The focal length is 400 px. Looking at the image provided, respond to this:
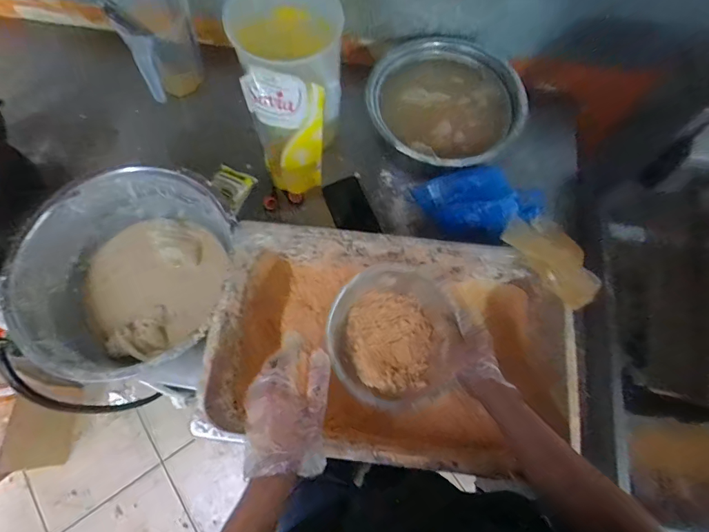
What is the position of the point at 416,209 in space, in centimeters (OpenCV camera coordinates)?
(12.5, -11.4, 81.2)

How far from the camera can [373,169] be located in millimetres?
863

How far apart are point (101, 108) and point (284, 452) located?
882 mm

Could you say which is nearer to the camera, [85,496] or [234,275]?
[234,275]

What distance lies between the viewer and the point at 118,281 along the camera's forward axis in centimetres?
75.6

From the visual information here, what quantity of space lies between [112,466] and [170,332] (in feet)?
3.288

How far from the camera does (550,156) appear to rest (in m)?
0.865

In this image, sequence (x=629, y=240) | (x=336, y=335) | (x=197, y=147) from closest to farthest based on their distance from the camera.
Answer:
(x=336, y=335) → (x=629, y=240) → (x=197, y=147)

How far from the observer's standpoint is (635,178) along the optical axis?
24.41 inches

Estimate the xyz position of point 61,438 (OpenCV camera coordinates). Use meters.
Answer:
(-1.027, 0.606, 1.407)

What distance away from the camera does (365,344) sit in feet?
2.001

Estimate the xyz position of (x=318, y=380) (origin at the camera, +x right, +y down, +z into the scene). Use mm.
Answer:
(-48, 150, 527)

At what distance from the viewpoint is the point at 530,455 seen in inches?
19.75

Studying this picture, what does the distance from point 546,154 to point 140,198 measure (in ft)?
2.747

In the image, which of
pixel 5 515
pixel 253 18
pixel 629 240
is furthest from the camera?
pixel 5 515

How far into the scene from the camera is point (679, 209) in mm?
613

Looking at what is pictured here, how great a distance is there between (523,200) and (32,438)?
1.717m

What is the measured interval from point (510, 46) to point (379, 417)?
722 mm

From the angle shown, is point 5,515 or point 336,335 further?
point 5,515

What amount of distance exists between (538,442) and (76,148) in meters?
1.078

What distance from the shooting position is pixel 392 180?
85.1 cm

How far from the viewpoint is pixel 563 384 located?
57.0 cm

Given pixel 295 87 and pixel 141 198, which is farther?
pixel 141 198
